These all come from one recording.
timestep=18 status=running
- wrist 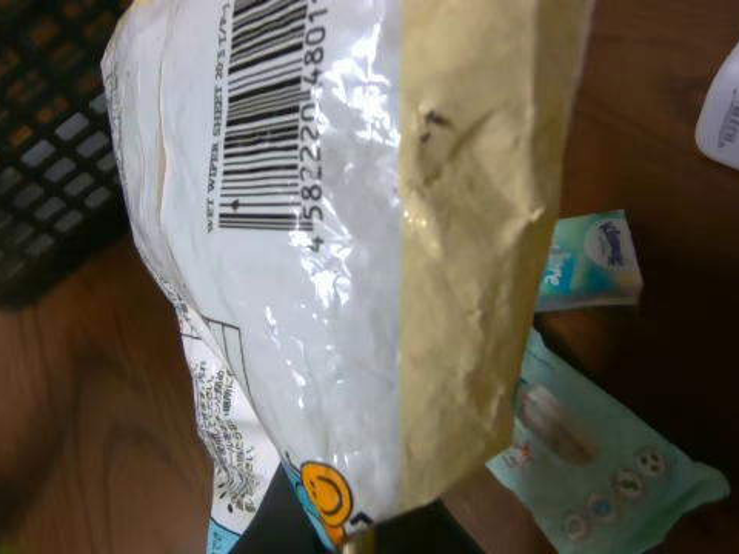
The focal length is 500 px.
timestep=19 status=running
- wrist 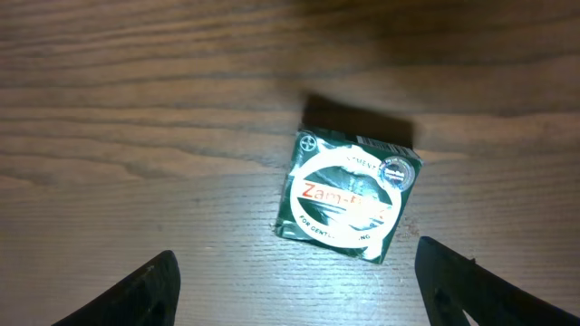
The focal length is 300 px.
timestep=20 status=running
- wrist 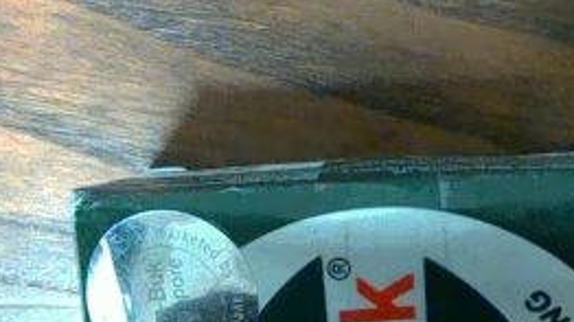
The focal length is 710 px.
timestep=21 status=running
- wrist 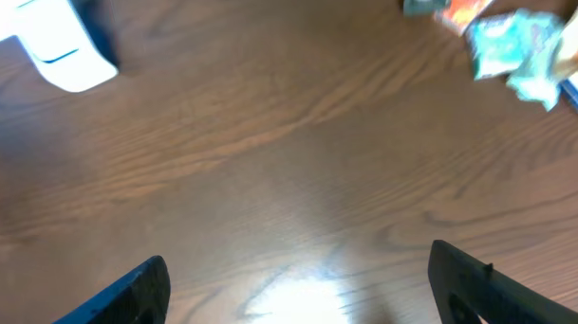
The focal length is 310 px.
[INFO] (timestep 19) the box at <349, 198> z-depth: 15 cm.
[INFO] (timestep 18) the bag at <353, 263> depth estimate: 7 cm.
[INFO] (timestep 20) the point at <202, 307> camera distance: 7 cm.
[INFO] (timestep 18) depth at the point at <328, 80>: 7 cm.
